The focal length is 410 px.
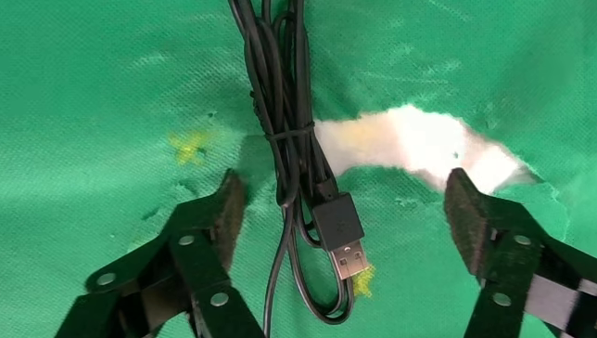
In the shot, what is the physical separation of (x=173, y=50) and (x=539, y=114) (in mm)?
149

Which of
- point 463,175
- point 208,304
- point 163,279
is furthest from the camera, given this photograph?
point 463,175

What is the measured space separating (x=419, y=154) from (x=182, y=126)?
0.316 ft

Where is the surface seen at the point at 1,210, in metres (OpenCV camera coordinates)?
(-0.121, 0.017, 0.169)

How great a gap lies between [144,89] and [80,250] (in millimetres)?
73

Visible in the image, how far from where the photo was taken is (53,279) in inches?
6.89

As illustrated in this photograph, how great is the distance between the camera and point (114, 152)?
164 mm

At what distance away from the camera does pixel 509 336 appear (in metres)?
0.08

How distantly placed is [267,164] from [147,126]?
4.9cm

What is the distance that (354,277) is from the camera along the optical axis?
174 millimetres

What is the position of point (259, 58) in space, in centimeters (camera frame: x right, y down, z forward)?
(-1.4, -4.1, 14.9)

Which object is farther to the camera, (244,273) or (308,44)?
(244,273)

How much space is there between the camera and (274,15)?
15.2 centimetres

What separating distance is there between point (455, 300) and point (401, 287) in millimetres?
26

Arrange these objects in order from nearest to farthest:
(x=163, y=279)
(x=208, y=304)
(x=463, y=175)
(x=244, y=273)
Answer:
(x=208, y=304)
(x=163, y=279)
(x=463, y=175)
(x=244, y=273)

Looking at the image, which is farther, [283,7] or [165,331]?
[165,331]

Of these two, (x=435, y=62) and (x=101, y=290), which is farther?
(x=435, y=62)

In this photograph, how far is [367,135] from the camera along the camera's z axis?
0.16 metres

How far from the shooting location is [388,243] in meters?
0.17

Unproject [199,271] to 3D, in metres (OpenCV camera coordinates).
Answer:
(-0.024, 0.025, 0.100)

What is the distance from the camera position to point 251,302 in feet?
0.58

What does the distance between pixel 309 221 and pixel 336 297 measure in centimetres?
3.7

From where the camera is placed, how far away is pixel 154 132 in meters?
0.16
